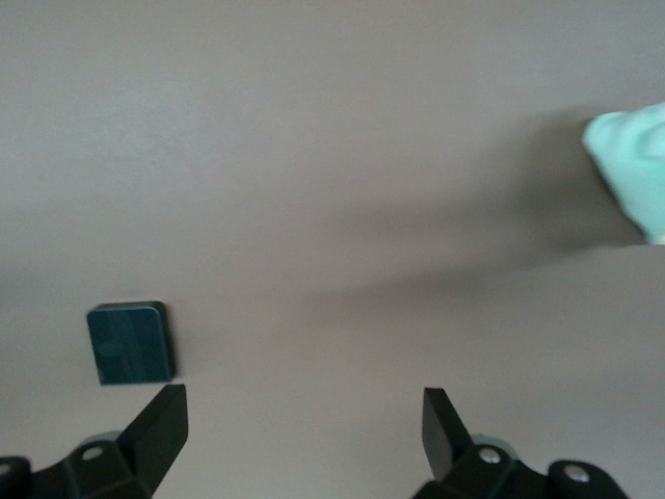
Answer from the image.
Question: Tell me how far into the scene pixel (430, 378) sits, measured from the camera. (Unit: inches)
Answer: 16.5in.

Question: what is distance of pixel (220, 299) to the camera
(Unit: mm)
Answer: 399mm.

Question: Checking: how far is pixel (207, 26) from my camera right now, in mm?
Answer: 347mm.

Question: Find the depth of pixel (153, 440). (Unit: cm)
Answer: 12.2cm.

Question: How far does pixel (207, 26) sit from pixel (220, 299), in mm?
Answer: 249mm.

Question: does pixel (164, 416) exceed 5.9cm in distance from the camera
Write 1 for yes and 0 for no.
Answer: 1

